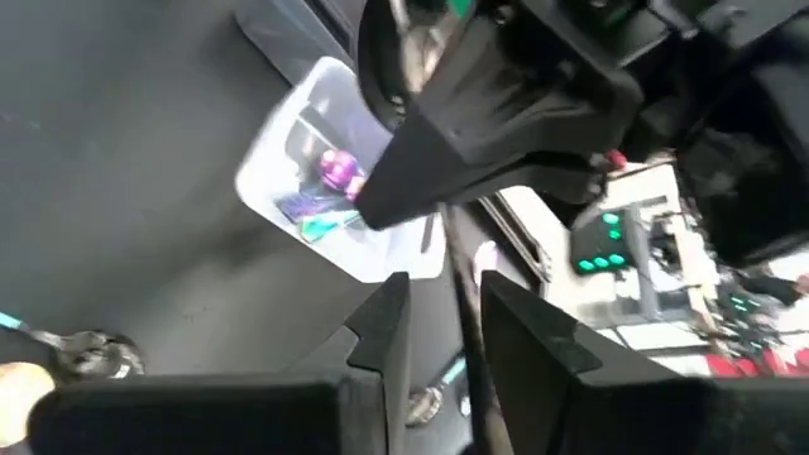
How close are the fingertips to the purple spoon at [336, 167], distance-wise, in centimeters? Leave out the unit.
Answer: 32.6
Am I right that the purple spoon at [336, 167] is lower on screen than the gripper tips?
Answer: no
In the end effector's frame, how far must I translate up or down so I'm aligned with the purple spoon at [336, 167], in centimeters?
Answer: down: 3.5
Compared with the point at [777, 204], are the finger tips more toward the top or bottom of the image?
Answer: bottom
